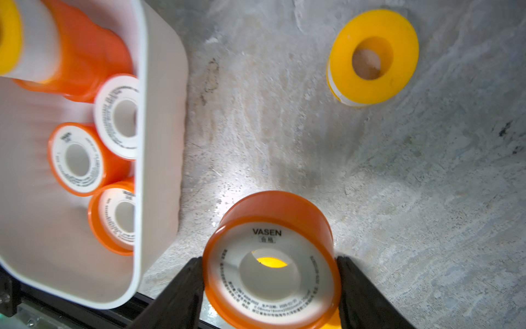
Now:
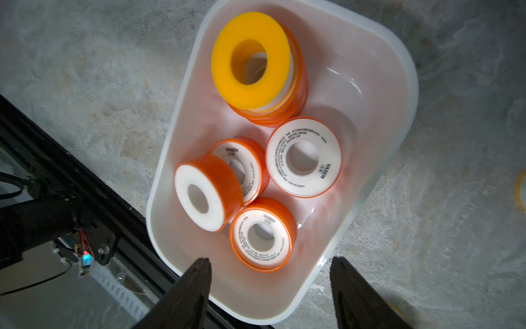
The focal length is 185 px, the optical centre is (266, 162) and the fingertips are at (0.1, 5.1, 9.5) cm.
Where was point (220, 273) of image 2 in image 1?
[88, 272]
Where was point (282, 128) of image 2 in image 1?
[99, 95]
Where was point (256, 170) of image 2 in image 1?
[96, 147]
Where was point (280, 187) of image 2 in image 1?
[120, 156]
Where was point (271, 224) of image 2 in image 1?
[132, 199]
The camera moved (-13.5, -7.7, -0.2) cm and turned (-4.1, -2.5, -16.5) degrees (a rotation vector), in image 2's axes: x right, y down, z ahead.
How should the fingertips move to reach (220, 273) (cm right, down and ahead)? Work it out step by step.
In image 1: (88, 272)
Lens distortion: small
With the camera's turn undone = (88, 272) rotated by (4.1, 2.5, 16.5) degrees = (87, 202)
Disparity in x = 87 − 220 = -133 px
Pixels from centre = 87 − 266 = -179 px
Depth = (focal length × move right − pixels from centre × move ahead) ÷ disparity = (185 × (-13.5) − (-179) × (-0.2)) ÷ (-133) = (-2497.5 − 35.8) ÷ (-133) = -2533.3 ÷ (-133) = 19.0 cm
Right of the camera ≈ -4.7 cm
Down from the camera ≈ 10.6 cm
From the fingertips = (right, down, depth) − fingertips = (-4.7, 10.6, 19.0) − (0.1, 5.1, 9.5) = (-4.8, 5.5, 9.5) cm
Between the fingers? no
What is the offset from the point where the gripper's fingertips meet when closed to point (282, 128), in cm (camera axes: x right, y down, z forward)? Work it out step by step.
In image 1: (99, 95)
Lens distortion: small
With the camera's turn undone = (99, 95) rotated by (4.1, 2.5, 16.5) degrees = (135, 38)
Disparity in x = 135 − 282 = -147 px
Pixels from centre = 135 − 266 = -131 px
Depth = (focal length × move right − pixels from centre × move ahead) ÷ disparity = (185 × (-13.5) − (-131) × (-0.2)) ÷ (-147) = (-2497.5 − 26.2) ÷ (-147) = -2523.7 ÷ (-147) = 17.2 cm
Right of the camera ≈ 1.5 cm
Down from the camera ≈ -2.9 cm
From the fingertips = (right, down, depth) − fingertips = (1.5, -2.9, 17.2) − (0.1, 5.1, 9.5) = (1.4, -8.0, 7.7) cm
Between the fingers? no
